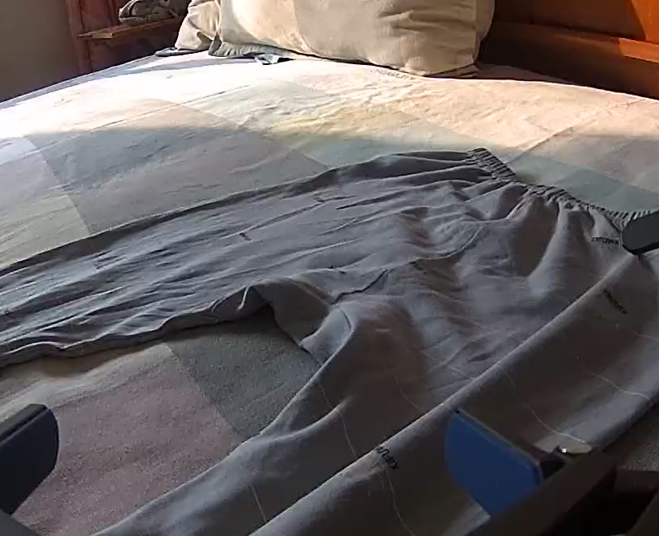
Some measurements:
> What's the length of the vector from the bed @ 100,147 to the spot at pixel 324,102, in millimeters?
~315 millimeters
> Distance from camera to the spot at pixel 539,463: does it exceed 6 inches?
no
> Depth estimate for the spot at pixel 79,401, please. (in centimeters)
~32.0 centimeters
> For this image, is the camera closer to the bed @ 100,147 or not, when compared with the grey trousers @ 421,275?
no
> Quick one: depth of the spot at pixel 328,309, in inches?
~14.3 inches
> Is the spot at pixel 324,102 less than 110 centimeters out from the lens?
yes
